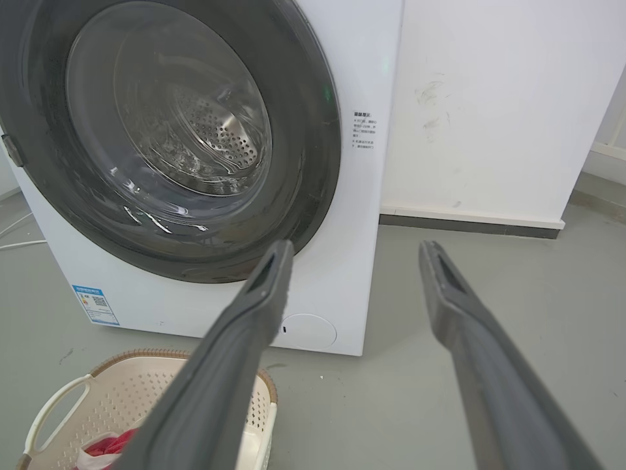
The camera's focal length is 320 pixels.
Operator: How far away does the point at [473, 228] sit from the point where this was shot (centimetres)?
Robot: 109.1 centimetres
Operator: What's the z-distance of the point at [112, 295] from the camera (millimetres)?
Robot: 699 millimetres
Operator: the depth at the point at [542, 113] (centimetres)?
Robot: 86.0 centimetres
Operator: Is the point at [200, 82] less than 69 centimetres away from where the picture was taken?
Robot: yes
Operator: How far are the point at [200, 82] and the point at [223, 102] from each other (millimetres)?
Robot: 39 millimetres
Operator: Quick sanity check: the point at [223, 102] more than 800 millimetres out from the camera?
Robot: no
